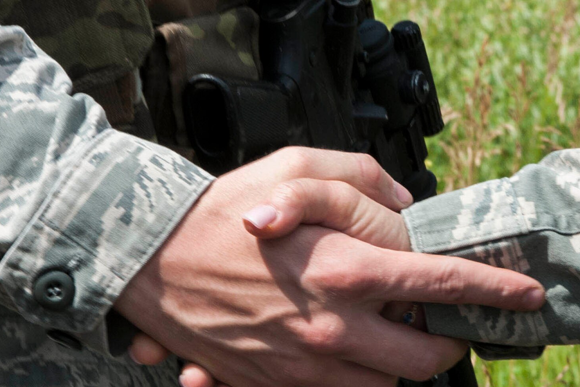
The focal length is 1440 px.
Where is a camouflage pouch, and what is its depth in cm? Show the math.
Position in the image: (195, 57)
Endpoints: (152, 119), (246, 6)
Apparent size = √((246 - 152)² + (119 - 6)²) = 147 px
True size ≈ 7.8 cm
Depth = focal length · true size / apparent size = 1440 · 7.8 / 147 = 76.4 cm
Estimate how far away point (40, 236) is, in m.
0.642
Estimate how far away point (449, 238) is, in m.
0.691
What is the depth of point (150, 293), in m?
0.659
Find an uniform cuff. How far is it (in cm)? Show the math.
Position in the image: (98, 232)
Endpoints: (27, 318), (165, 148)
Apparent size = √((165 - 27)² + (318 - 148)²) = 219 px
True size ≈ 9.8 cm
Depth = focal length · true size / apparent size = 1440 · 9.8 / 219 = 64.4 cm
